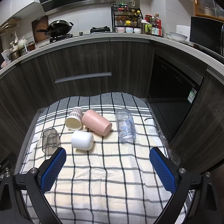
In this picture, how far from the camera is the patterned cream cup @ (74, 118)? 16.0 inches.
will need to grip the patterned cream cup @ (74, 118), how wide is it 2.4 inches.
Work out how long the patterned cream cup @ (74, 118) is. 4.0 inches.
